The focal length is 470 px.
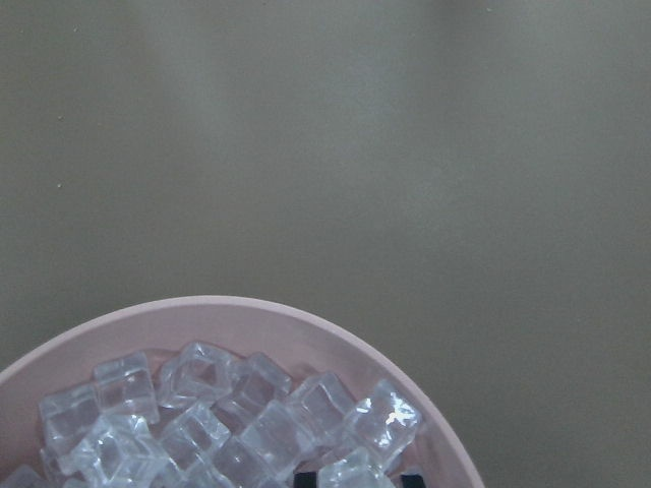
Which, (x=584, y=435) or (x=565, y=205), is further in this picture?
(x=565, y=205)

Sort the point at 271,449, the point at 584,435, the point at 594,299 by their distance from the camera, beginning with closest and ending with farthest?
the point at 271,449 < the point at 584,435 < the point at 594,299

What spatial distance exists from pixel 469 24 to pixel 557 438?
30.8cm

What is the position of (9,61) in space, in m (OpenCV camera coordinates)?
(-0.235, -0.138, 0.349)

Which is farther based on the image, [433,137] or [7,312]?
[433,137]

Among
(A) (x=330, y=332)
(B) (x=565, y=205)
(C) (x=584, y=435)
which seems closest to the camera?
(A) (x=330, y=332)

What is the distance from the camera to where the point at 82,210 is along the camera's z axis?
0.979 ft

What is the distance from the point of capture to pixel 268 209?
0.30 metres

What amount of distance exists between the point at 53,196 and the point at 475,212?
0.27 m

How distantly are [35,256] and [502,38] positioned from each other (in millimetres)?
369

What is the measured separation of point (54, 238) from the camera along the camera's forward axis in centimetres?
29.0

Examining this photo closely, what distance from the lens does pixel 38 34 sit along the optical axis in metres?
0.36

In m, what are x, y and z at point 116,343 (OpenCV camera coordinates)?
(-0.083, 0.038, 0.188)

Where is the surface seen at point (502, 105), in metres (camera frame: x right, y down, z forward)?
(0.129, -0.103, 0.344)

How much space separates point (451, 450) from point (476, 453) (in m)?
0.03

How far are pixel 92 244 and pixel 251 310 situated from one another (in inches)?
5.74

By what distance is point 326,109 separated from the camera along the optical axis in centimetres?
33.8

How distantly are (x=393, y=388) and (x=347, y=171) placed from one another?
166 mm

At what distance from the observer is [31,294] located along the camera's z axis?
0.28m

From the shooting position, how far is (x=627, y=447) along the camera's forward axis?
249mm

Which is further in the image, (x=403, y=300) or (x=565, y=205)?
(x=565, y=205)

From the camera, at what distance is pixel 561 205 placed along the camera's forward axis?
12.21 inches

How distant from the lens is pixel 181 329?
0.20 metres
